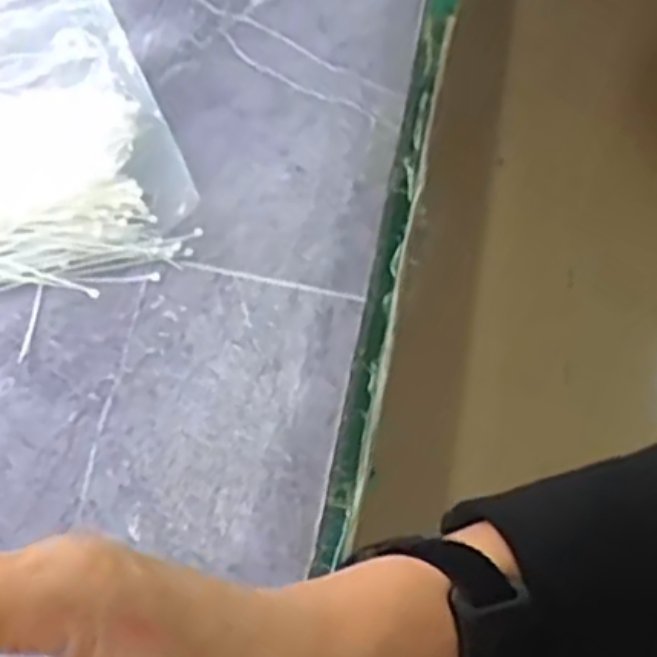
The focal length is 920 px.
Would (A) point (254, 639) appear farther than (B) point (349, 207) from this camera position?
No

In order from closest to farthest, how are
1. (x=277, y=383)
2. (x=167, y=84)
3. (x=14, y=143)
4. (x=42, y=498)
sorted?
(x=42, y=498) < (x=277, y=383) < (x=14, y=143) < (x=167, y=84)

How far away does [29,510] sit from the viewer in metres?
0.424

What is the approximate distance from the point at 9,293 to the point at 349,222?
0.642 feet

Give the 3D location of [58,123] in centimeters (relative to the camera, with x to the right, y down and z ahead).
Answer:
(-15.8, -11.9, 54.2)

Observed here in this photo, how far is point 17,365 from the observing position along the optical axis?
468 mm

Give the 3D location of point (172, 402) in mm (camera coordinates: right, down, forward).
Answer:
(-80, 38, 464)

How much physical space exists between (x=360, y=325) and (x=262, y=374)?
6.3 centimetres

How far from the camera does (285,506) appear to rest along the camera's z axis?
0.439 m

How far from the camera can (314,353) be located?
492mm

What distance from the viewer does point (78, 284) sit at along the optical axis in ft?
1.617

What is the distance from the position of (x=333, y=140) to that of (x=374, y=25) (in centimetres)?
11.3

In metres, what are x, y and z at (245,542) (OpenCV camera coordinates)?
(-0.039, 0.102, 0.426)

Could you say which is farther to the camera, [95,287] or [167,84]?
[167,84]

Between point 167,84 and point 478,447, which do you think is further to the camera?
point 478,447

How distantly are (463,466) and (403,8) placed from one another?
5.429 ft

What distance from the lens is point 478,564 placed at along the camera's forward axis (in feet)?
0.997

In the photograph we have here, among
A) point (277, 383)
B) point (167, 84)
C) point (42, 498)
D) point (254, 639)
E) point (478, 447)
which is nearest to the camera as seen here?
point (254, 639)

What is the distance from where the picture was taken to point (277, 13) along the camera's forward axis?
0.648 meters

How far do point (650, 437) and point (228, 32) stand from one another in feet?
5.731

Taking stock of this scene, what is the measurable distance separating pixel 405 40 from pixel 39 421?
360 millimetres

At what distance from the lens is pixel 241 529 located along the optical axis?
43.0 centimetres

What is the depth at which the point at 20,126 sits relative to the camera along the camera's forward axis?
0.541m
